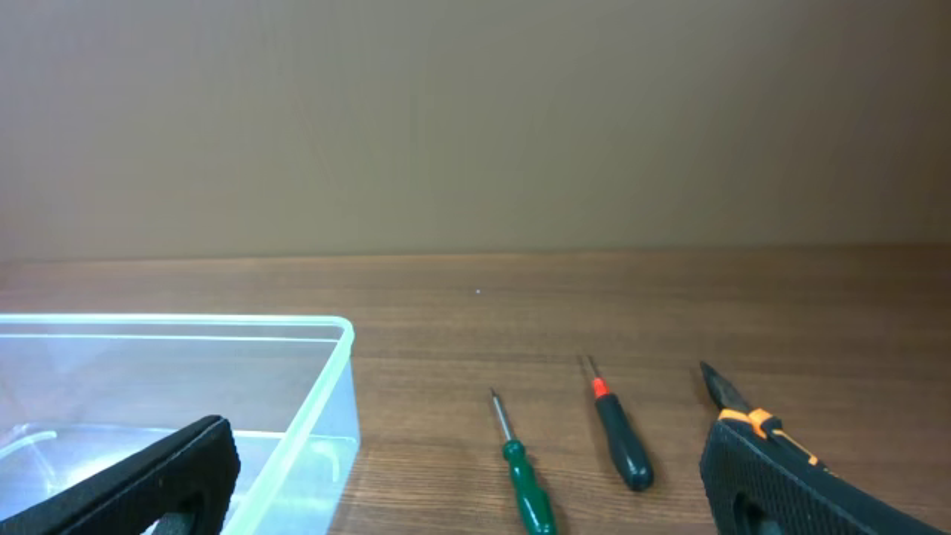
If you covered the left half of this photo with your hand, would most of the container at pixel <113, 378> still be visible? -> No.
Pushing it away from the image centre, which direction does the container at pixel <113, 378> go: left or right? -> Left.
